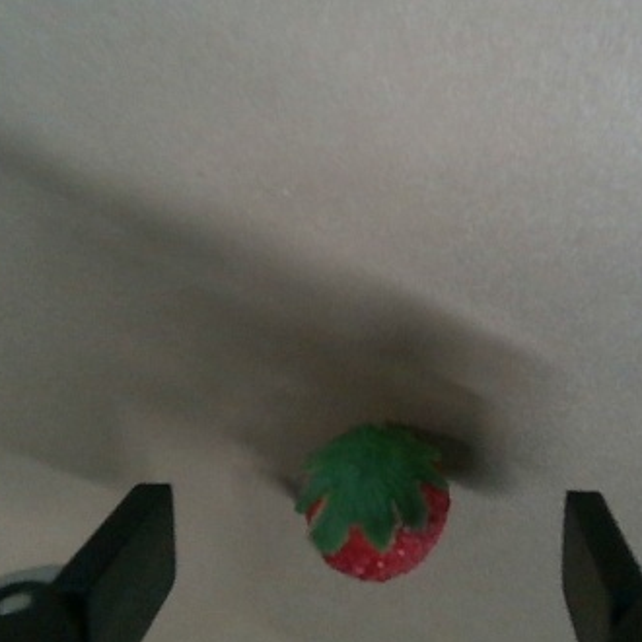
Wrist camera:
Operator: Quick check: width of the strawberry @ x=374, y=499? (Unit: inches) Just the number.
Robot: 1.1
